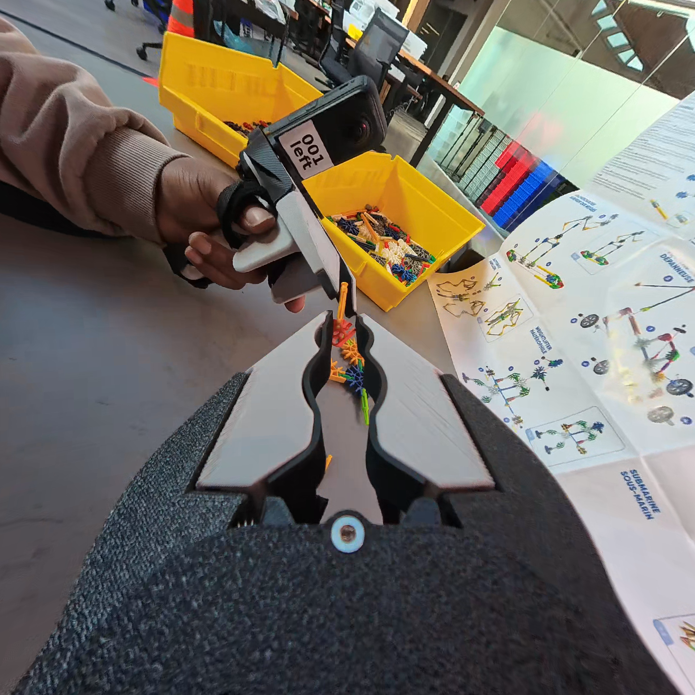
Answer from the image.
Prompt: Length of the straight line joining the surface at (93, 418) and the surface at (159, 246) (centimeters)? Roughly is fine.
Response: Straight line: 18 cm.

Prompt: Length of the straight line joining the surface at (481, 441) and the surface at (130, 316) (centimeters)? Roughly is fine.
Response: Straight line: 26 cm.

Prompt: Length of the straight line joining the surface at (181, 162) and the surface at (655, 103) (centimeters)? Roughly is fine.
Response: Straight line: 485 cm.

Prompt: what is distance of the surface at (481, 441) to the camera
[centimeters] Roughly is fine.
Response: That's 7 cm.

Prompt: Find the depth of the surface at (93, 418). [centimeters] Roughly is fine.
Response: The surface at (93, 418) sits about 18 cm away.

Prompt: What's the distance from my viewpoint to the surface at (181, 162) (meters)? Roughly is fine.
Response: The depth is 0.22 m.

